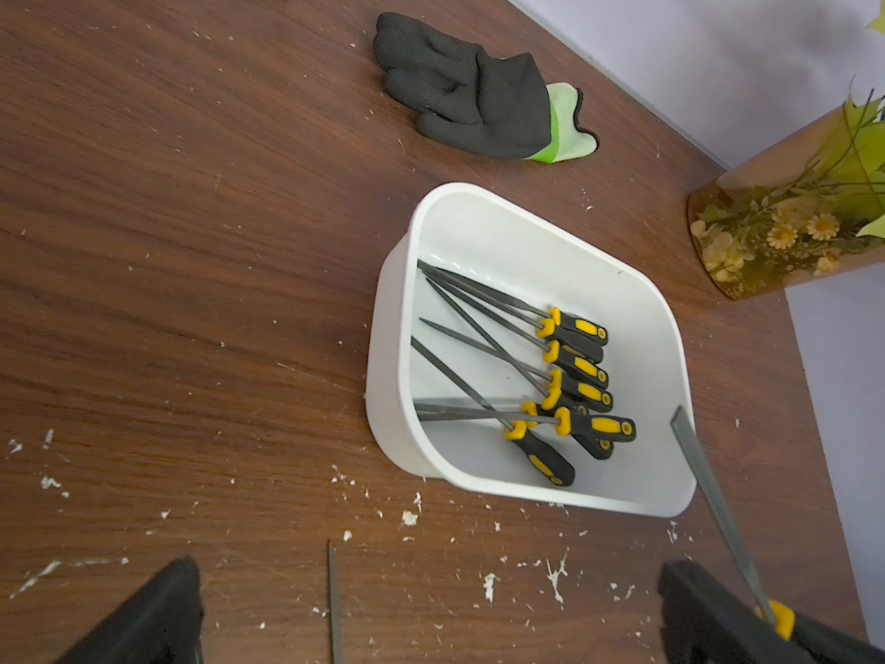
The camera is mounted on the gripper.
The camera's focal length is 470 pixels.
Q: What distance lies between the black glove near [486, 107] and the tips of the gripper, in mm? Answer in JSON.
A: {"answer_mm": 364}
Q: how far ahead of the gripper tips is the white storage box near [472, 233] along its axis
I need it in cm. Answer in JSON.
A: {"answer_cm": 23.9}
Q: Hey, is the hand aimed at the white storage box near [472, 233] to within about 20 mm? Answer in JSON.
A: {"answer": false}
